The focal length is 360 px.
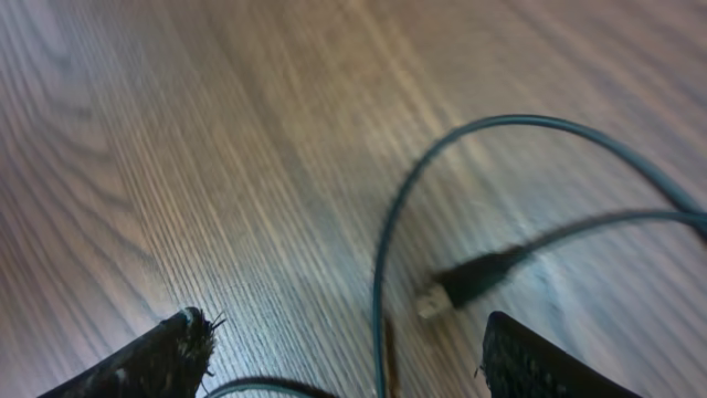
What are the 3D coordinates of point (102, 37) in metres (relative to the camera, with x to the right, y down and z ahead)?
(-0.145, -0.094, 0.207)

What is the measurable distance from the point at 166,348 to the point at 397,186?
0.115m

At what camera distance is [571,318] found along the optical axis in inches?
5.64

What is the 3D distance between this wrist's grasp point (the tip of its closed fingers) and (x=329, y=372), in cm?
7.7

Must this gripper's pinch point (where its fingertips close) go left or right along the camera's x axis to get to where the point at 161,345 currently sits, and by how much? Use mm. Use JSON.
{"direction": "left", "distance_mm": 38}

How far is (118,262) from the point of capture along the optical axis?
18.6 cm

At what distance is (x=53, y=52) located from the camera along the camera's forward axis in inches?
8.38

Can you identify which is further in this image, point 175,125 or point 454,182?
point 175,125

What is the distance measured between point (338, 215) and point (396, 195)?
0.092 feet

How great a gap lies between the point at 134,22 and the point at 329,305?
0.634ft

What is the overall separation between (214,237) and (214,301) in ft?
0.102

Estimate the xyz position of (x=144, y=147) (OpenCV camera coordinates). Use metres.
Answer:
(-0.111, -0.027, 0.192)

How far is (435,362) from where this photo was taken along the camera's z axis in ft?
0.494

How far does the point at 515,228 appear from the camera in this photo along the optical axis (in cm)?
15.2

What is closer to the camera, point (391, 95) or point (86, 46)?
point (391, 95)

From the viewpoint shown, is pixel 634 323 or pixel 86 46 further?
pixel 86 46

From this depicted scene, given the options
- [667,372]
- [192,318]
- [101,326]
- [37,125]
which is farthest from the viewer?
[37,125]

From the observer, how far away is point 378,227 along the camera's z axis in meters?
0.163

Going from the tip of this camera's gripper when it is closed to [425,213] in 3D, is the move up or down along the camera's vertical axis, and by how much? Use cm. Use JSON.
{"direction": "up", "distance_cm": 2.8}

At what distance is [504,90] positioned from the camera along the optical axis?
160 millimetres

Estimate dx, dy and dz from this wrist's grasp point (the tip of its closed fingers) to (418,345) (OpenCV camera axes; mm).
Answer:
(29, 29, 58)

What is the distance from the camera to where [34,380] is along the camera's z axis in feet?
0.611

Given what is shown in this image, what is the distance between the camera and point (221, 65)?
0.621 ft

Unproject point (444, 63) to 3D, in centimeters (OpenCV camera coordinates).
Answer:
(4.4, -6.2, 16.7)

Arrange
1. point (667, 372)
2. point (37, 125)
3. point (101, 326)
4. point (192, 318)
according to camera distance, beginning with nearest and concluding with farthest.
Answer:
point (192, 318), point (667, 372), point (101, 326), point (37, 125)

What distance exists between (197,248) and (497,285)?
0.142 metres

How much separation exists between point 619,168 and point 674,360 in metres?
0.076
